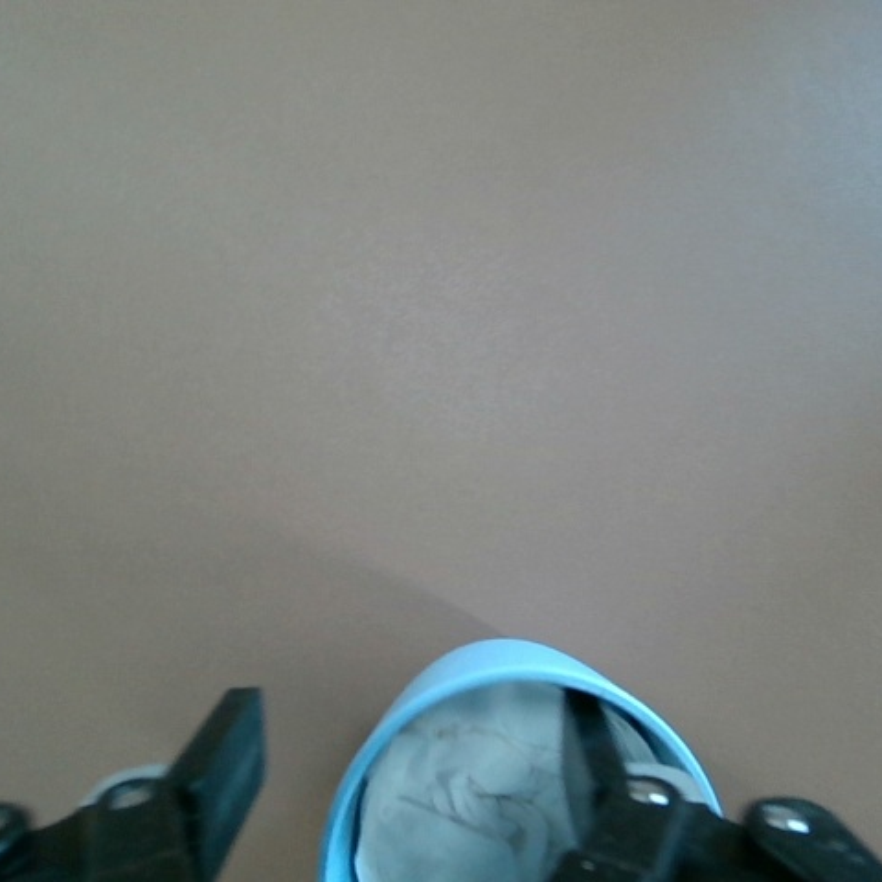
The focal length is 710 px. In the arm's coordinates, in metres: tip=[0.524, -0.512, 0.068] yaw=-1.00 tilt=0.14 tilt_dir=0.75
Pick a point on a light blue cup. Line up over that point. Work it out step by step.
Light blue cup: pixel (509, 774)
Where the gripper would land: (411, 718)
Gap right in the image ≈ 0.022 m
Gap up in the image ≈ -0.010 m
Image right, in the arm's axes = (cos(yaw), sin(yaw)) = (cos(-1.00), sin(-1.00)) = (0.540, -0.841)
Image up, in the arm's axes = (-sin(yaw), cos(yaw)) = (0.841, 0.540)
Move = gap right * image right + gap up * image up = 0.022 * (0.540, -0.841) + (-0.010) * (0.841, 0.540) = (0.003, -0.024) m
Target = tip + move = (0.524, -0.512) + (0.003, -0.024) = (0.527, -0.536) m
Length of the move = sqrt(0.003^2 + (-0.024)^2) = 0.024 m
Lined up already (within 0.02 m)? 0.024 >= 0.02, so no
